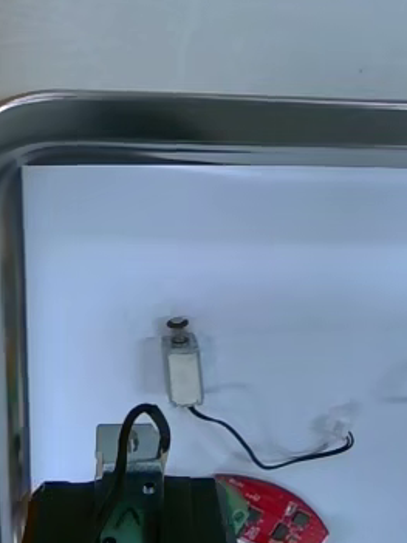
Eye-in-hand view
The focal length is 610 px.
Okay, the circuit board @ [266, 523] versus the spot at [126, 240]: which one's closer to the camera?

spot at [126, 240]

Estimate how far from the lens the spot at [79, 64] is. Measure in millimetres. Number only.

162

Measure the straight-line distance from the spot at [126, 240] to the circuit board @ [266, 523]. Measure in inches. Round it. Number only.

5

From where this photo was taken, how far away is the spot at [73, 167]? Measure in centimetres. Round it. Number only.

17

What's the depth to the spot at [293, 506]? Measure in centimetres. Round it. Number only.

23

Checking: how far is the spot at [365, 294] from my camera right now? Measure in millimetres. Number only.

205

